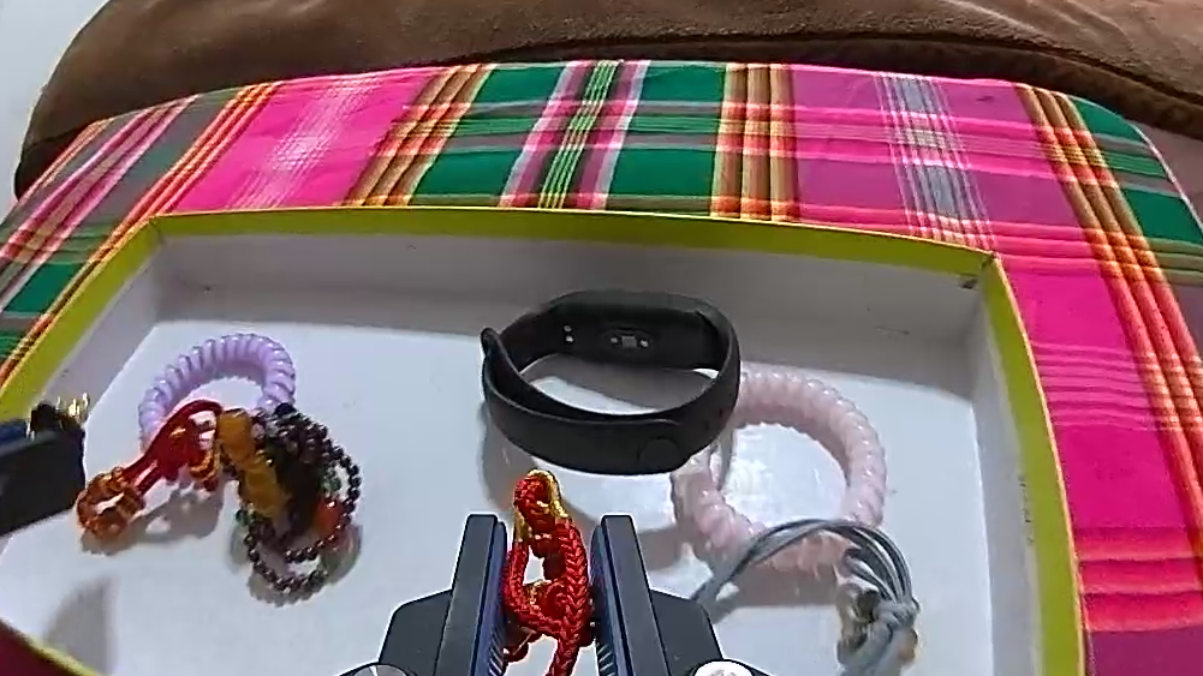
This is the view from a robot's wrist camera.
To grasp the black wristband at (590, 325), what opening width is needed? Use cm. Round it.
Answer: 6cm
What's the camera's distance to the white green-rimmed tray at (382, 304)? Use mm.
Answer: 234mm
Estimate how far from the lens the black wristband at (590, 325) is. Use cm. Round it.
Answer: 19cm
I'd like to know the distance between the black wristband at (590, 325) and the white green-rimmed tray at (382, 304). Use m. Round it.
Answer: 0.08m
